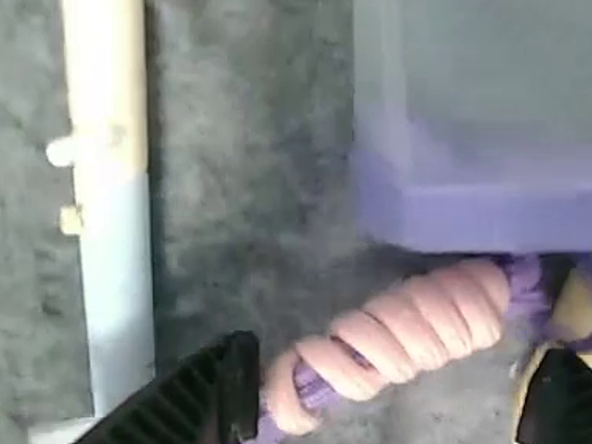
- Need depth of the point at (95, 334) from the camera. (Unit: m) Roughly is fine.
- 0.13 m
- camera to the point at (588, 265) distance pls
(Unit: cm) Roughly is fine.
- 12 cm
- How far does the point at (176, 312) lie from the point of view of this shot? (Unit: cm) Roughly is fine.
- 14 cm
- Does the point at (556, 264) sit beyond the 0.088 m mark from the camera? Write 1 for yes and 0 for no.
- 1
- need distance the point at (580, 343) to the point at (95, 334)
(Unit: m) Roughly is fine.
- 0.09 m
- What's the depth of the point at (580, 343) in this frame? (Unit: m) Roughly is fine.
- 0.13 m
